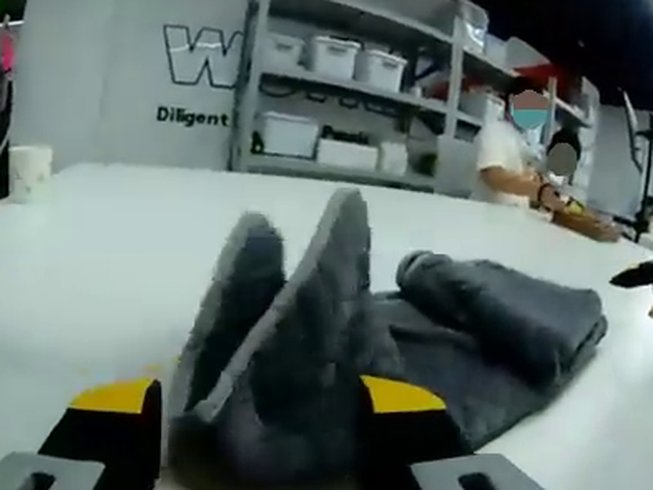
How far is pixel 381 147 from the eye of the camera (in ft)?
8.627

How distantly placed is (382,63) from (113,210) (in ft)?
7.058

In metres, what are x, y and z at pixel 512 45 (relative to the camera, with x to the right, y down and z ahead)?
(2.367, -2.264, 3.294)

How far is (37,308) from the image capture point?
184 millimetres

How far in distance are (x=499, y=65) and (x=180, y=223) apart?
3.115 meters

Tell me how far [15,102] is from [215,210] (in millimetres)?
2281

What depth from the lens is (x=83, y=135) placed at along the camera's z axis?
1.889 metres

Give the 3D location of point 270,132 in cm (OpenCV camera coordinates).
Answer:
(-35.6, -74.1, 220.8)

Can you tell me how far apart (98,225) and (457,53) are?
2725 mm

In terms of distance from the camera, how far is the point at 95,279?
0.246 metres

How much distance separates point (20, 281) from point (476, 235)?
0.742m

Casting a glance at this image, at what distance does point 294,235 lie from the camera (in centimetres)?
46.8

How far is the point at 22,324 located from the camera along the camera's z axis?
0.162 m

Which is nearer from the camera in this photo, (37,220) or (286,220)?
(37,220)

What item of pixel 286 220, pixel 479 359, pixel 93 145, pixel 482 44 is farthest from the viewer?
pixel 482 44

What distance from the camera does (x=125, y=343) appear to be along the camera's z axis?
7.26 inches

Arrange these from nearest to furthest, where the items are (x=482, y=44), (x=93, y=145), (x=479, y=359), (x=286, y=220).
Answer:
(x=479, y=359), (x=286, y=220), (x=93, y=145), (x=482, y=44)

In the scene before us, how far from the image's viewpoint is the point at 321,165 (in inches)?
91.82

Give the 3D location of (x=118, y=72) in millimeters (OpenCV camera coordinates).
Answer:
(-1409, -1227, 1937)

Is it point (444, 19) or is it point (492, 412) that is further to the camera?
point (444, 19)

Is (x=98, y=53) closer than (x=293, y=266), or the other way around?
(x=293, y=266)

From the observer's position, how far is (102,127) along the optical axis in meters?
2.006

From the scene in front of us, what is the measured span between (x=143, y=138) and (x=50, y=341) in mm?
2467
